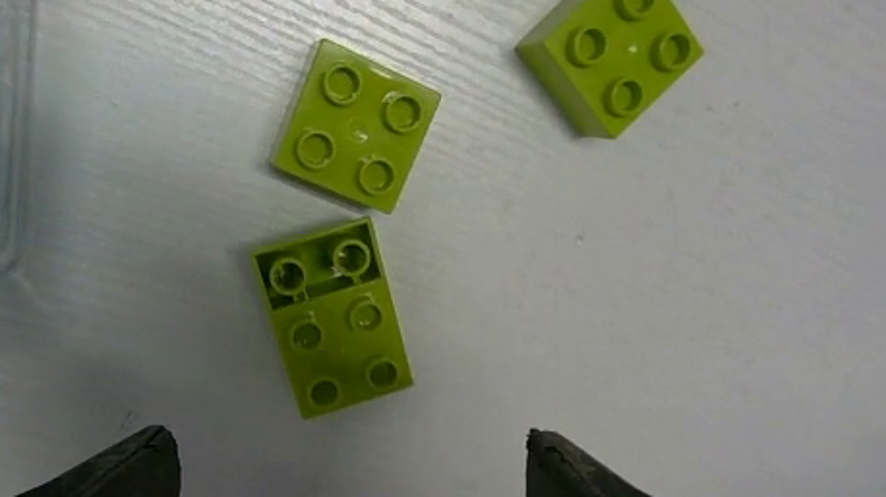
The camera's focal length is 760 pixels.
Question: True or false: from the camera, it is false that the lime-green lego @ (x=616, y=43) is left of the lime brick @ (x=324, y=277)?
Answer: true

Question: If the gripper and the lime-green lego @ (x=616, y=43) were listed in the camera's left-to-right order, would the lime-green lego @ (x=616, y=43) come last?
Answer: yes

